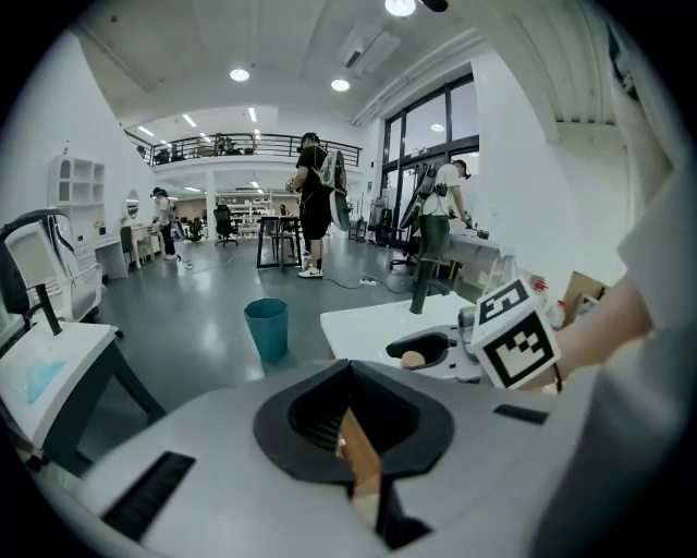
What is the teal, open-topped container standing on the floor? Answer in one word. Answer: Bin
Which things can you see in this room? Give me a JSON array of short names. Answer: ["people", "office chairs", "tables", "backpack", "bin", "white shelf unit", "windows", "ceiling lights", "balcony railing", "cube with black-and-white markers", "cardboard box"]
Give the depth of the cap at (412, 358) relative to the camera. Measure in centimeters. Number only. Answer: 19
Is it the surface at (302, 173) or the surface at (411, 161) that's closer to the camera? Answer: surface at (302, 173)
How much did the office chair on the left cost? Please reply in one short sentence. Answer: The photo can't tell me what the chair cost.
